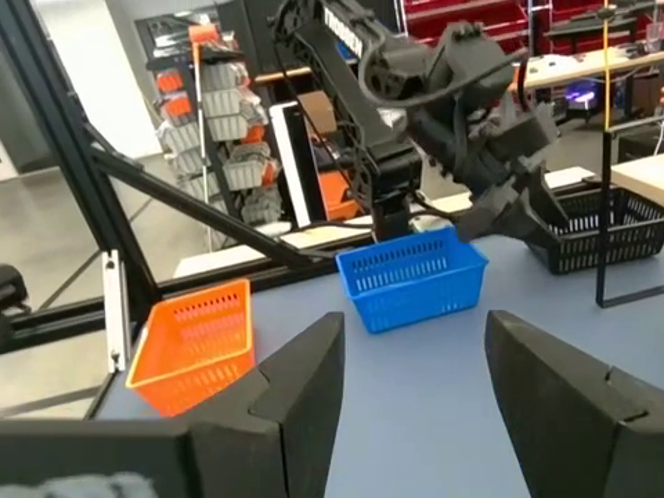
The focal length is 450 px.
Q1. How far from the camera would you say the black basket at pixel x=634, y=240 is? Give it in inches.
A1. Around 17.8 in.

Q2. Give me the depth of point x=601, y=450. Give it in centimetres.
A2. Around 5.9 cm.

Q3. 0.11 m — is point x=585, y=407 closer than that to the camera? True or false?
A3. True.

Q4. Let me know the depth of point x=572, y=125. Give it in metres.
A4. Around 3.298 m.

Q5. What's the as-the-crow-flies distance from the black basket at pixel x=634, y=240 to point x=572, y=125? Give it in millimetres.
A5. Around 3366 mm.

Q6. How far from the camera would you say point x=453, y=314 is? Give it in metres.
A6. Around 0.467 m.

